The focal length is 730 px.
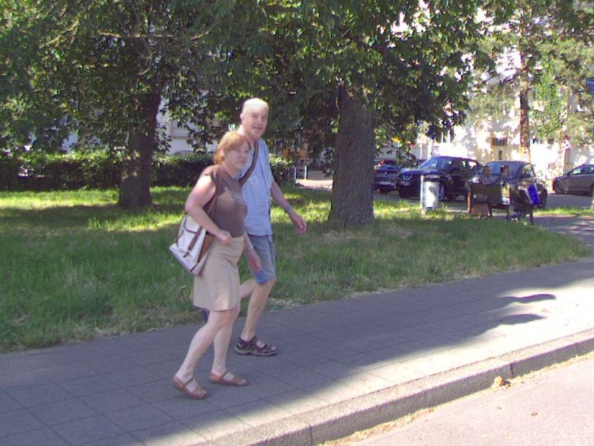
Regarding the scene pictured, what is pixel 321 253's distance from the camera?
361 inches

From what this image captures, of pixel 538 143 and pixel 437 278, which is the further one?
pixel 538 143

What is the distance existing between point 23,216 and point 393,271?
8548 millimetres

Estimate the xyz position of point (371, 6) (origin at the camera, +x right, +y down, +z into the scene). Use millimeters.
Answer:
(1146, -3228, 11082)

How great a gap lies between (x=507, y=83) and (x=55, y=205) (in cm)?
3363

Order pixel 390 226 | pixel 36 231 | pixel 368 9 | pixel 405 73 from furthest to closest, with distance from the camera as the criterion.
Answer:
1. pixel 405 73
2. pixel 390 226
3. pixel 36 231
4. pixel 368 9

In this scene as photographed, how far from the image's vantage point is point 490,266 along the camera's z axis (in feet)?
29.4

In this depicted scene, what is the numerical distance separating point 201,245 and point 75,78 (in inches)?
629

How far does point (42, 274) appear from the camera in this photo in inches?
283

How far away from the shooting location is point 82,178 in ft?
77.5

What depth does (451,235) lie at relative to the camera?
1145 centimetres

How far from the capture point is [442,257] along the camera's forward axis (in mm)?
9538

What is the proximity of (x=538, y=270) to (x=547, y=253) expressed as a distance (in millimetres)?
1122

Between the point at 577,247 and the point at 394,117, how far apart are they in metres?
7.94

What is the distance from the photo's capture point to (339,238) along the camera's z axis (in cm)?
1117

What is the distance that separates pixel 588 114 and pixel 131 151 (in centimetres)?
3520

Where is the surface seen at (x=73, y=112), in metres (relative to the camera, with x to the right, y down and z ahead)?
(-6.16, -2.93, 19.77)

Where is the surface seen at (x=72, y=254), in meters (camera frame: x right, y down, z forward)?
(-2.63, 0.35, 8.51)

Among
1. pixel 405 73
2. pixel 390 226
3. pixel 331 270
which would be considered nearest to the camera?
pixel 331 270

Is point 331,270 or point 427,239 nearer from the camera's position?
point 331,270

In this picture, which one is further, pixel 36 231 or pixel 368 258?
pixel 36 231

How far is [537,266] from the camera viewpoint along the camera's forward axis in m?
9.44

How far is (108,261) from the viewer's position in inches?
310
